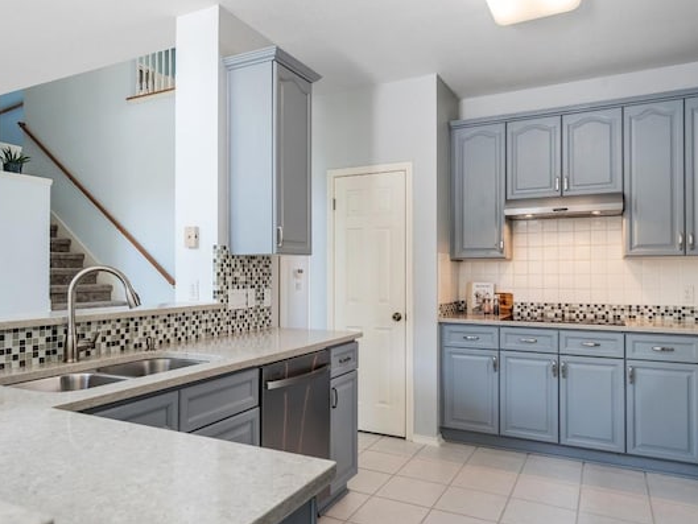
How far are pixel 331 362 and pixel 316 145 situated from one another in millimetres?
2253

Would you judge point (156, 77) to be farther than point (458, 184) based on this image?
Yes

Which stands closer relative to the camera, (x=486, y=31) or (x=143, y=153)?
(x=486, y=31)

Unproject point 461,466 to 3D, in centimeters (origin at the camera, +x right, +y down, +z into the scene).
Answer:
(73, 134, 346)

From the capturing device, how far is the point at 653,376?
3385mm

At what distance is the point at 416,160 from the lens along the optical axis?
4.04 metres

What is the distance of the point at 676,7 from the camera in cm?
303

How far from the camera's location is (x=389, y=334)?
412 cm

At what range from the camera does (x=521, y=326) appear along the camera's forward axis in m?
3.72

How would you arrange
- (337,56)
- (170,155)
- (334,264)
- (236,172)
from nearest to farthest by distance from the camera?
(236,172) < (337,56) < (334,264) < (170,155)

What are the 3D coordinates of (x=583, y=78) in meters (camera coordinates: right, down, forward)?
(1.78, -1.40, 4.11)

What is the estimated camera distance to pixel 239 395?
208 cm

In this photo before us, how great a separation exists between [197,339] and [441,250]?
2065 millimetres

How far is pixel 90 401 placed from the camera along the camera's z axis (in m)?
1.47

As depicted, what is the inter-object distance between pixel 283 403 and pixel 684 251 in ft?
9.40

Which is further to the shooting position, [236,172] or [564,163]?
[564,163]

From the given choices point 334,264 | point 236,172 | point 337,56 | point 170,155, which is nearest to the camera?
point 236,172

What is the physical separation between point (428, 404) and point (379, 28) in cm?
262

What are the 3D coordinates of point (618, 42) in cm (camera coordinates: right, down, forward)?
(173, -141, 348)

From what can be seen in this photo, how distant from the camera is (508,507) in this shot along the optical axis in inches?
112

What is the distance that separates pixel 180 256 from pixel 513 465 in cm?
253

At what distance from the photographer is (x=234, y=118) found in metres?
2.96

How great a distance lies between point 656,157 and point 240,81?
2780 mm
